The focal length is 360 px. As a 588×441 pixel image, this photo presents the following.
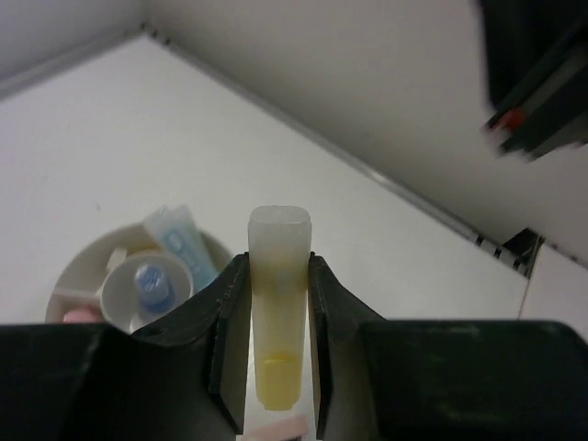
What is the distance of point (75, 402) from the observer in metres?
0.034

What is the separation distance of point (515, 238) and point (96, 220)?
1.850 feet

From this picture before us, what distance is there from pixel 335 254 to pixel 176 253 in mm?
213

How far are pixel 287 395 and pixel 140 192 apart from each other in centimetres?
33.3

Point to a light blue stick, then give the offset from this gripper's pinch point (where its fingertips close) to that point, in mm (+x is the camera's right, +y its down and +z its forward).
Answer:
(180,237), offset (-88, -5, 141)

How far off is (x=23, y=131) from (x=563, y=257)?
29.05 inches

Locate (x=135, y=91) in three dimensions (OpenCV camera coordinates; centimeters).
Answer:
(-23.5, -18.8, 51.9)

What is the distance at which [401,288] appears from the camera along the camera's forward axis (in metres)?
0.432

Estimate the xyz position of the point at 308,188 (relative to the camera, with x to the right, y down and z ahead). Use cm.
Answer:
(1.4, -4.3, 48.5)

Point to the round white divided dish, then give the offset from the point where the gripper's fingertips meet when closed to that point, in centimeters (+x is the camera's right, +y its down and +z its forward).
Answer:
(72,274), offset (-16.9, 2.3, 12.9)

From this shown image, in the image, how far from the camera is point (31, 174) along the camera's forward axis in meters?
0.416

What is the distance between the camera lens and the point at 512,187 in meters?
0.482

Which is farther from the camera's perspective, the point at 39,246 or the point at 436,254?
the point at 436,254

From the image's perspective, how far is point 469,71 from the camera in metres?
0.416

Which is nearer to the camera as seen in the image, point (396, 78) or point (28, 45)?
point (396, 78)

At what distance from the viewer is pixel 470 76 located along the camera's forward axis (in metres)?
0.419

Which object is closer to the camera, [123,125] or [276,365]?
[276,365]

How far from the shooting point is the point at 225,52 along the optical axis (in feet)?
1.989

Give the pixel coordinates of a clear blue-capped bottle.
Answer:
(150, 285)

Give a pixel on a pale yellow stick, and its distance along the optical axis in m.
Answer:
(278, 303), 0.155 m

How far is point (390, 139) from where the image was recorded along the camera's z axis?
53.3 centimetres
